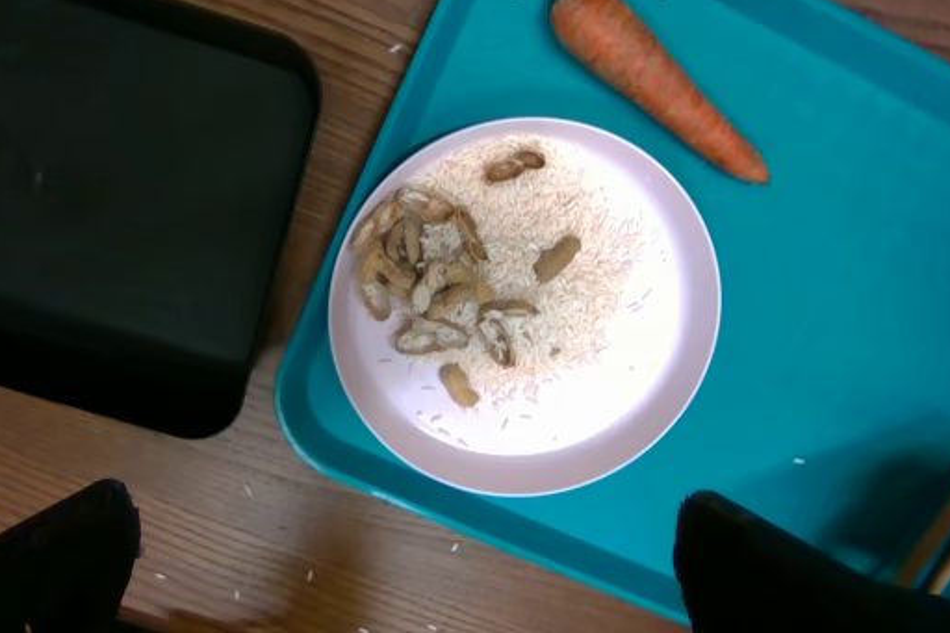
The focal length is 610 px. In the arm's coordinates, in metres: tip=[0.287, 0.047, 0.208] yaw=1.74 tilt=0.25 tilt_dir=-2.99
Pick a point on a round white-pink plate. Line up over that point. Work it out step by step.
Round white-pink plate: pixel (628, 383)
Going straight down, the gripper lands at: (404, 288)
Gap right in the picture ≈ 0.115 m
Gap up in the picture ≈ -0.051 m
Picture right, in the arm's axes = (cos(yaw), sin(yaw)) = (cos(1.74), sin(1.74)) = (-0.168, 0.986)
Picture up, in the arm's axes = (-sin(yaw), cos(yaw)) = (-0.986, -0.168)
Move = gap right × picture right + gap up × picture up = 0.115 × (-0.168, 0.986) + (-0.051) × (-0.986, -0.168) = (0.031, 0.122) m
Goal = tip + move = (0.287, 0.047) + (0.031, 0.122) = (0.318, 0.169) m
Distance to move = √(0.031² + 0.122²) = 0.126 m
Lined up already (within 0.02 m)? 0.126 ≥ 0.02, so no
